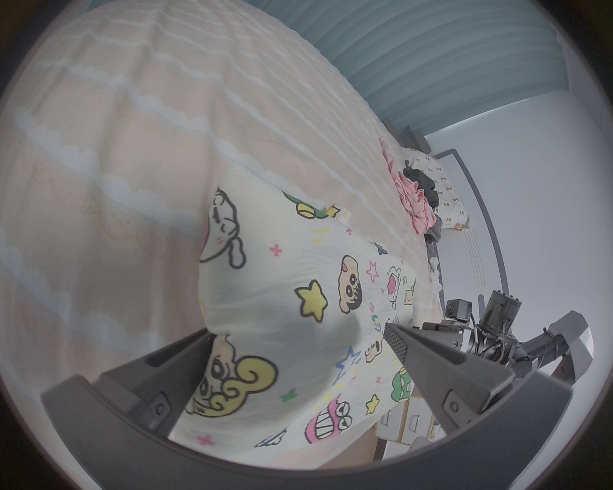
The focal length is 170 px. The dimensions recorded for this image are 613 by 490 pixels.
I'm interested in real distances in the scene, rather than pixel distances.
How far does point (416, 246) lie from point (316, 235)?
23.22 inches

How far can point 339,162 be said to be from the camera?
25.8 centimetres

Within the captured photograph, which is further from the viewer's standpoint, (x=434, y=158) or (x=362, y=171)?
(x=434, y=158)

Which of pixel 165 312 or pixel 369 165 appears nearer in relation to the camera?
pixel 165 312

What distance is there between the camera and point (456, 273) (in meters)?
0.835

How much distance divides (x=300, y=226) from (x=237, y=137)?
0.113 m

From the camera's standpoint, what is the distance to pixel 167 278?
78 mm

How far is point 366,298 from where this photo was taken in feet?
0.429

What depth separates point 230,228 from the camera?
7.6 cm

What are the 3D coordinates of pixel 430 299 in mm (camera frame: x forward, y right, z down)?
(590, 535, 231)

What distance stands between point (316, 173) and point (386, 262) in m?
0.141

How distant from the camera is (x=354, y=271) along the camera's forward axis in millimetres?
128

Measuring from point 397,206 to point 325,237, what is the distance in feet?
1.547

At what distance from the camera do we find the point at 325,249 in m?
0.109

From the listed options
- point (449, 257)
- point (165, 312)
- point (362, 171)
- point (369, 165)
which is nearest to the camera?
point (165, 312)

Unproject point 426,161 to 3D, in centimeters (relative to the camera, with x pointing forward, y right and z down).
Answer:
(98.8, 90.2, -63.3)

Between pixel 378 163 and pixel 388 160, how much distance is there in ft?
0.526

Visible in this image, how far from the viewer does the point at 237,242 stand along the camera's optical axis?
0.076m

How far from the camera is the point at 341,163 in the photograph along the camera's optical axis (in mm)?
261

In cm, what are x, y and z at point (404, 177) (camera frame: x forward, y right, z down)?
(56.2, 38.7, -26.8)

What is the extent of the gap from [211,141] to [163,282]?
0.114 meters

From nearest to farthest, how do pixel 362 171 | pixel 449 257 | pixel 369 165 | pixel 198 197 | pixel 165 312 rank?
pixel 165 312, pixel 198 197, pixel 362 171, pixel 369 165, pixel 449 257

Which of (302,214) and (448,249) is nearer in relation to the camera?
(302,214)
